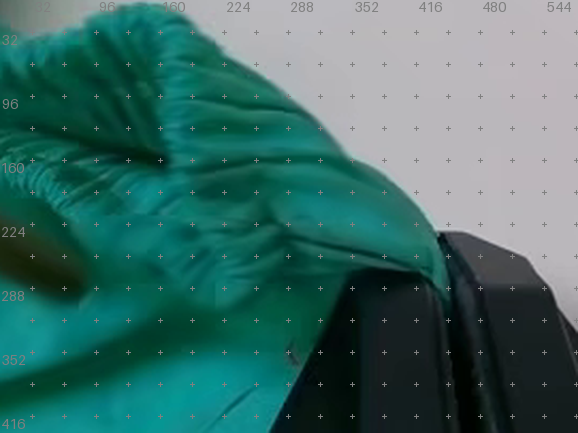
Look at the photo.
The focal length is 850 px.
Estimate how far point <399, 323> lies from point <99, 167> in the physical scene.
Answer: About 4.5 cm
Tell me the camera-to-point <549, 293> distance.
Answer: About 7.4 cm
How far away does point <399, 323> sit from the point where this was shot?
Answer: About 7.1 cm
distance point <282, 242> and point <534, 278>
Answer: About 2.5 cm
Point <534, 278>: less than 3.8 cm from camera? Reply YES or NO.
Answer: NO
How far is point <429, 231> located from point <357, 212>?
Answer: About 0.7 cm
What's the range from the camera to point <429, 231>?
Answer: About 8.3 cm
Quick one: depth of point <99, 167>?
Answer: About 10.0 cm
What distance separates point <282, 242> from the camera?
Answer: About 8.4 cm
